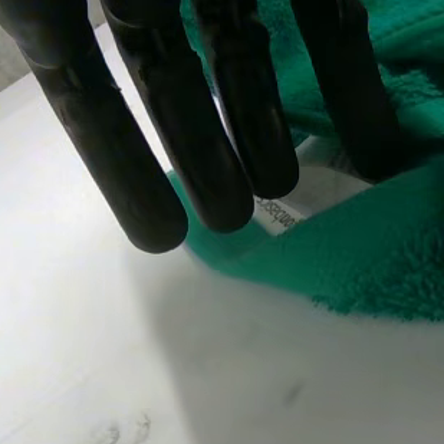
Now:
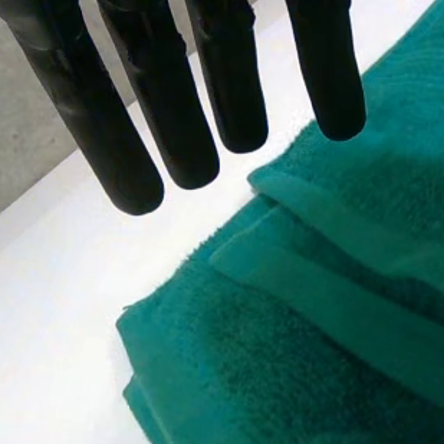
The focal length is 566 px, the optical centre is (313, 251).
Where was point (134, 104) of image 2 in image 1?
out of view
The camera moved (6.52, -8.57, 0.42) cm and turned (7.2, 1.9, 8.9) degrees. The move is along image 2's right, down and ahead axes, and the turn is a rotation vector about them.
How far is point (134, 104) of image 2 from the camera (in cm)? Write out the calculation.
In image 1: out of view, so can't triangulate
Estimated depth ≈ 64.0 cm
